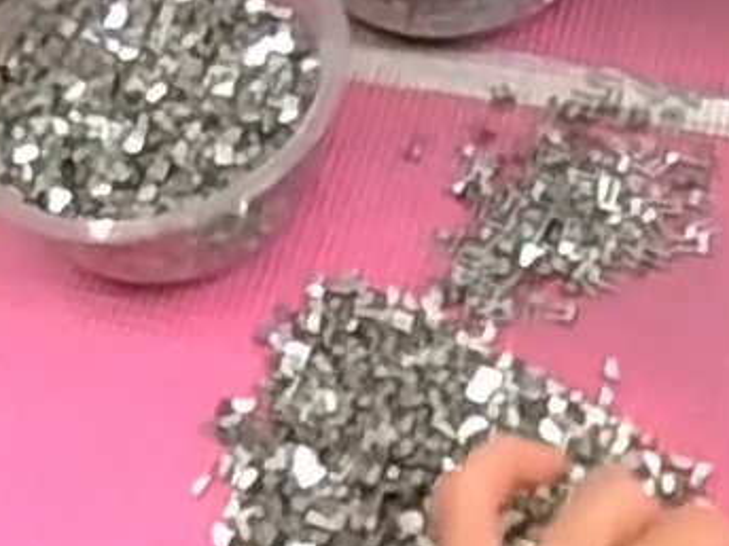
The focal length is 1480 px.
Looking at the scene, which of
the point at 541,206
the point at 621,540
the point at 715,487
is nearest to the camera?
the point at 621,540

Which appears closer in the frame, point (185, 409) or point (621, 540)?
point (621, 540)

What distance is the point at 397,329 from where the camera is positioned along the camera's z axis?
434 mm

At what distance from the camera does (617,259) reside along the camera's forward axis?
439 mm

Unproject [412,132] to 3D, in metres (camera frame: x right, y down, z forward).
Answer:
(0.015, -0.045, 0.475)

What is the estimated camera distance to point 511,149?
464 mm

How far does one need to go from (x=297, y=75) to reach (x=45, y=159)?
0.075 metres

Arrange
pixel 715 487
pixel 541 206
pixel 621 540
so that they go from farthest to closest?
1. pixel 541 206
2. pixel 715 487
3. pixel 621 540

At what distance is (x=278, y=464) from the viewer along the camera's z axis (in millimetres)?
415

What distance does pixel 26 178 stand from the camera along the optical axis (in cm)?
42.1

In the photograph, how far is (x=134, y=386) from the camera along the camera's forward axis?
0.439 meters

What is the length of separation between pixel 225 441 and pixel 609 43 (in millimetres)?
181

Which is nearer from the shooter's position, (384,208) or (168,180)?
(168,180)

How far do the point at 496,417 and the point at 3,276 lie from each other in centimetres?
16.2

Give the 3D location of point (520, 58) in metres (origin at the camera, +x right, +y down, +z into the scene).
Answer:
(0.051, -0.071, 0.483)

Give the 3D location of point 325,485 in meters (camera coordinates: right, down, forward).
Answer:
(-0.010, 0.057, 0.405)

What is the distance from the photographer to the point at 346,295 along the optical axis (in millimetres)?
443

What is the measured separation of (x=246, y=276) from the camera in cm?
45.6

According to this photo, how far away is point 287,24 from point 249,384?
0.352ft

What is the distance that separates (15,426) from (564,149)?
0.182 m

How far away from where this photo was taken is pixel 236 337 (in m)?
0.445

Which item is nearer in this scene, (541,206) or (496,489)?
(496,489)

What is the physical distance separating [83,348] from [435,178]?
118 millimetres
